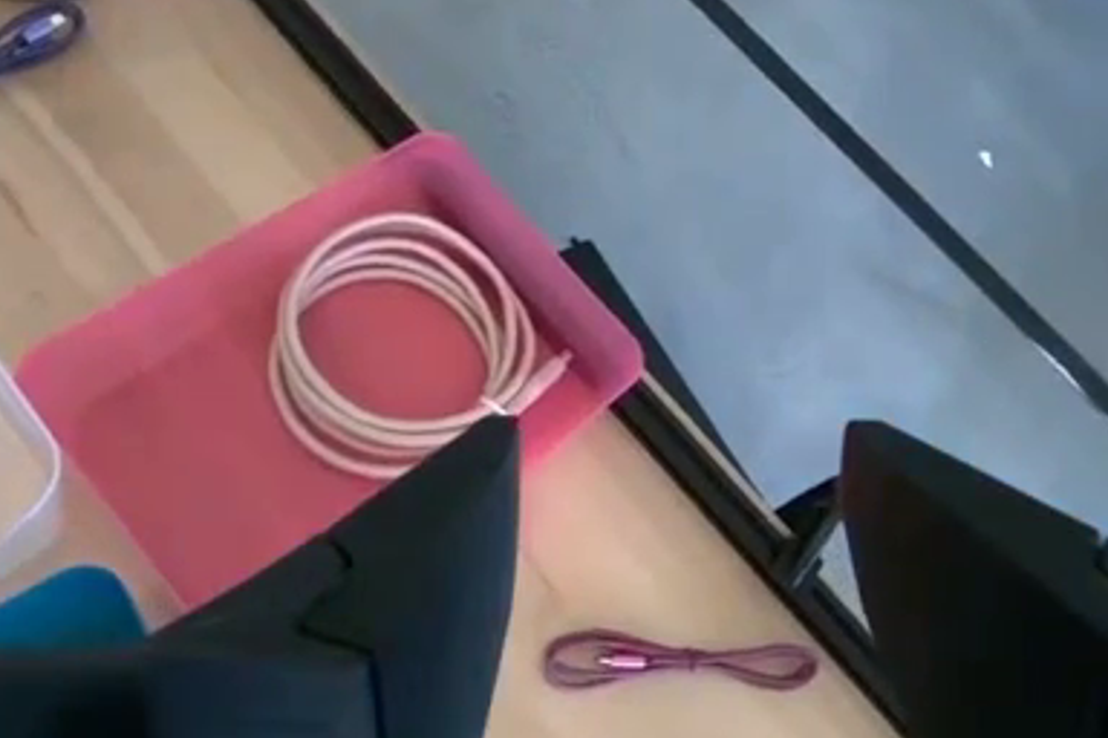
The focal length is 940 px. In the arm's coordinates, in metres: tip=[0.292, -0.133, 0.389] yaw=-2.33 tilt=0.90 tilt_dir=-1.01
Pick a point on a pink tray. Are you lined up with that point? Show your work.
Pink tray: pixel (177, 448)
Spot straight below the gripper: (376, 725)
Gap right in the image ≈ -0.116 m
Gap up in the image ≈ 0.126 m
Image right, in the arm's axes = (cos(yaw), sin(yaw)) = (cos(-2.33), sin(-2.33)) = (-0.688, -0.725)
Image up, in the arm's axes = (-sin(yaw), cos(yaw)) = (0.725, -0.688)
Move = gap right × image right + gap up × image up = -0.116 × (-0.688, -0.725) + 0.126 × (0.725, -0.688) = (0.171, -0.003) m
New position = tip + move = (0.292, -0.133) + (0.171, -0.003) = (0.463, -0.136) m
Distance to move = √(0.171² + (-0.003)²) = 0.171 m
Lined up (within 0.02 m)? 0.171 ≥ 0.02, so no
